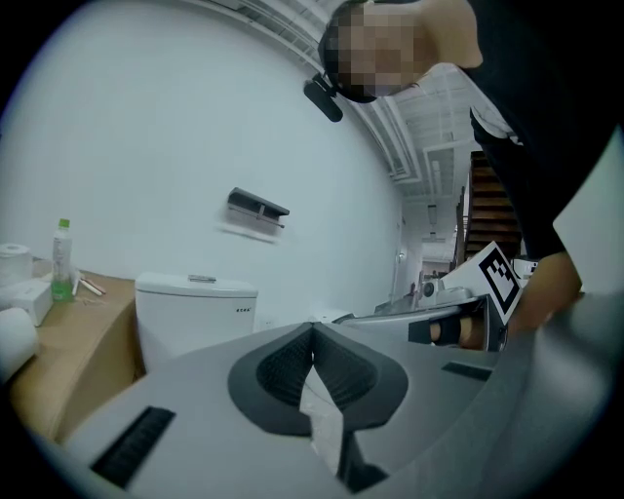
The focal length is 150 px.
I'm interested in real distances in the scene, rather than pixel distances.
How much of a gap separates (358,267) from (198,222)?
4.409 feet

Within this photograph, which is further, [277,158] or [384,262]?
[384,262]

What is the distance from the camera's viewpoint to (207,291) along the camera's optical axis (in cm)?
35.2

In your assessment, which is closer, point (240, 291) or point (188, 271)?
point (240, 291)

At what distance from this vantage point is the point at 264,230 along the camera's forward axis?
0.73m

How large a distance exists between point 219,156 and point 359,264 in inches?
55.33

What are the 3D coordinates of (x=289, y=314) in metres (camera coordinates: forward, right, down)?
(0.857, -0.132, 0.396)

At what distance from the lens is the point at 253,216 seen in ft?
2.26

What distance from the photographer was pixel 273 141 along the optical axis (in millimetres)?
725

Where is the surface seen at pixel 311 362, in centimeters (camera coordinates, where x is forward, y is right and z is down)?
(9.6, 0.1, 8.6)

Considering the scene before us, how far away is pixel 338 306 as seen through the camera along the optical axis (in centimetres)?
122.6

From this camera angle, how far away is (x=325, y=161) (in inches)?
40.68

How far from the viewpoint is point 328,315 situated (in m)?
0.90

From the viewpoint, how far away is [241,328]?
416 millimetres

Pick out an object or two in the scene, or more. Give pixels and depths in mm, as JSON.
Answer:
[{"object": "toilet tank", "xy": [194, 306], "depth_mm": 324}]

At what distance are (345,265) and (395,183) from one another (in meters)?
2.12

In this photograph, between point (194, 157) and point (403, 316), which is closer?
point (403, 316)

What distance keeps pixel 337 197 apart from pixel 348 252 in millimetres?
494
